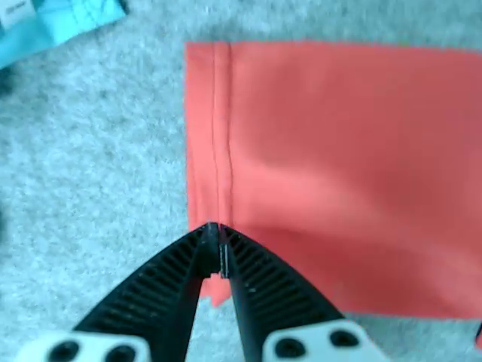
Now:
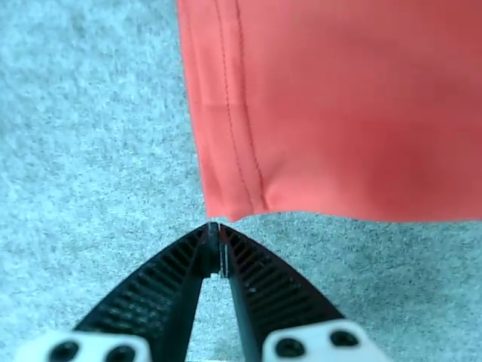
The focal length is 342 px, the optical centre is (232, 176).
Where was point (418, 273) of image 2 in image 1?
hidden
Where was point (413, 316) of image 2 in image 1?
out of view
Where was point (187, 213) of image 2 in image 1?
hidden
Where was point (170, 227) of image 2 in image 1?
hidden
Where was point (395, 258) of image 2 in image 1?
hidden
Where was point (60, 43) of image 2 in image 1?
[92, 161]
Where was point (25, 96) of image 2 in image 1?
[57, 195]
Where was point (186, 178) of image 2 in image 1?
hidden
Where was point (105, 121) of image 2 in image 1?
[120, 218]
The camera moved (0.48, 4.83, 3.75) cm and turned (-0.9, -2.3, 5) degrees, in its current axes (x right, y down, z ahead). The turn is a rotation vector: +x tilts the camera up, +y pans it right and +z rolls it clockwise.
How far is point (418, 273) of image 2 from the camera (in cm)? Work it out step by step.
Match in image 1: hidden, so can't triangulate
Depth: about 18.7 cm
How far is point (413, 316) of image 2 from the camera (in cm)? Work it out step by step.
Match in image 1: out of view, so can't triangulate
Depth: about 20.1 cm
